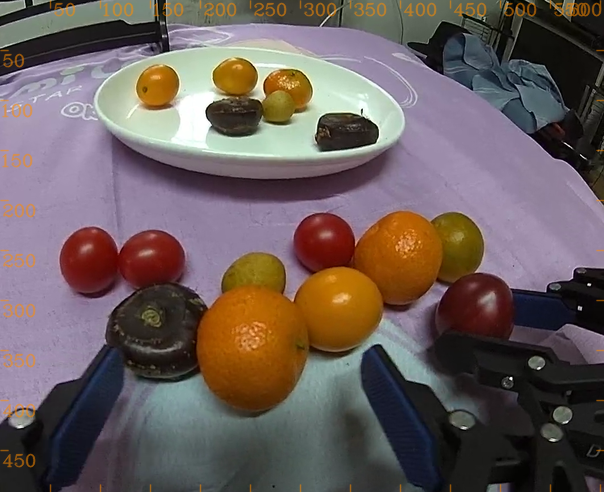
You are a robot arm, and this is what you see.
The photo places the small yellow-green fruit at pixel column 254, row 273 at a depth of 14.1 cm.
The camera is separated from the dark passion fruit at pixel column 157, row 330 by 11.8 cm.
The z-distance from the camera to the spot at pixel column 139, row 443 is 10.3 cm.
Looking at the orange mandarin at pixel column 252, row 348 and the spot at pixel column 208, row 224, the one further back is the spot at pixel column 208, row 224.
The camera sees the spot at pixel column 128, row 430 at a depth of 10.5 cm.
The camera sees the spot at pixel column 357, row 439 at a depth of 12.2 cm.
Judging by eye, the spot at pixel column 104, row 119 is 18.9 cm from the camera.
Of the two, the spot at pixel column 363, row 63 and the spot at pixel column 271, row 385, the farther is the spot at pixel column 363, row 63.
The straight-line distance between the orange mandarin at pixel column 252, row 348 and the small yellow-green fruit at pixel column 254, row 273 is 4.4 cm.
